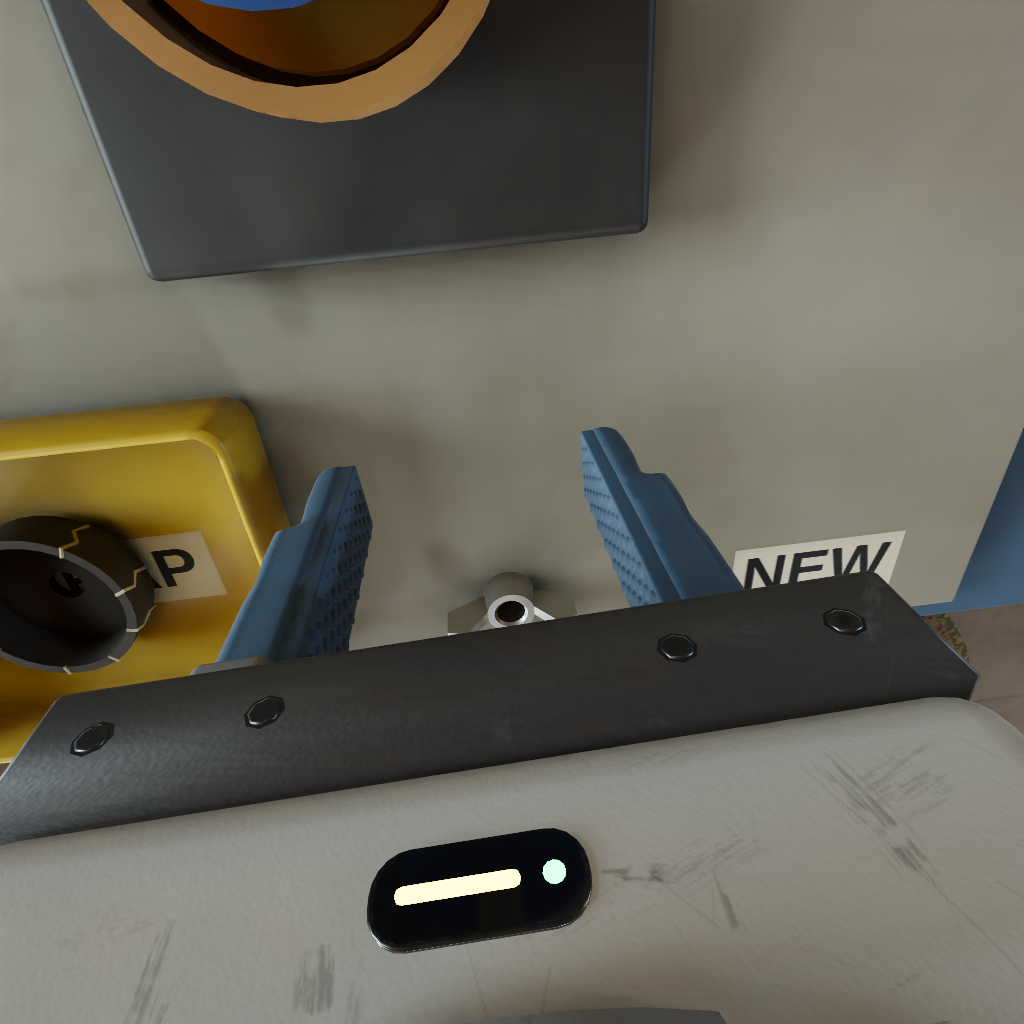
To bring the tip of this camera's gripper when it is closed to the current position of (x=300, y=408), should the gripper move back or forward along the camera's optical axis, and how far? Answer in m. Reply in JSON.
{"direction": "forward", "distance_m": 0.023}

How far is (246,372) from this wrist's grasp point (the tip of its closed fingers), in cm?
8.0

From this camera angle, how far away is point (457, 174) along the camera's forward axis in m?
0.142

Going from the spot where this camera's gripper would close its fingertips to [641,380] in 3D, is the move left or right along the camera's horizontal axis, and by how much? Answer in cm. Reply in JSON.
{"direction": "right", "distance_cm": 5.3}

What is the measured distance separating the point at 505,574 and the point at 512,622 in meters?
0.019

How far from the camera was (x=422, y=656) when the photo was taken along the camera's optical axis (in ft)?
0.246

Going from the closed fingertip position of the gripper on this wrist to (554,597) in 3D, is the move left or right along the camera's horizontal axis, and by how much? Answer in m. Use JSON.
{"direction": "right", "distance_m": 0.027}

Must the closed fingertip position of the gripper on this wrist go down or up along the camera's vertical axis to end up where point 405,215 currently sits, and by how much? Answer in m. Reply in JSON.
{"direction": "up", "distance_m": 0.064}

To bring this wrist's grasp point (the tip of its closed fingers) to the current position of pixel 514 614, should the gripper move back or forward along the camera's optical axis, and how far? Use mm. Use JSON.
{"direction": "forward", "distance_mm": 66}

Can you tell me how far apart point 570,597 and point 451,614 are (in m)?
0.046

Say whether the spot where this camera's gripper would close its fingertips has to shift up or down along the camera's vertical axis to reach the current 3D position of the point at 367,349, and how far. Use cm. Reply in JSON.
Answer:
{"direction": "up", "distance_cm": 4.1}

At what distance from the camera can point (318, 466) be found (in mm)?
198

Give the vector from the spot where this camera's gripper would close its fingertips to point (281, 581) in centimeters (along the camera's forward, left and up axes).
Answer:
(-4.9, 3.4, -2.3)

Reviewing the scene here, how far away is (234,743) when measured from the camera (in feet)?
0.220

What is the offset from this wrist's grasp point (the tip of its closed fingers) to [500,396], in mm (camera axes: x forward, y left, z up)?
(27, -7, 28)

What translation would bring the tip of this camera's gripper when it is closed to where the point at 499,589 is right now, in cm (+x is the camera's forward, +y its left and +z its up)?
(5.8, -0.6, -3.9)

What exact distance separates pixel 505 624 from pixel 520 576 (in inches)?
0.76

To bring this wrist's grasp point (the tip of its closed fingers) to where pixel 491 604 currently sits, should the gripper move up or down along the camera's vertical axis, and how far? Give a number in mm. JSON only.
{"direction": "down", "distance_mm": 44}

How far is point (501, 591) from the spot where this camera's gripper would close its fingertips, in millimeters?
69

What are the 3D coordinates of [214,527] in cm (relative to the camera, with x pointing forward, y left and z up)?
(20.1, 10.2, -0.5)
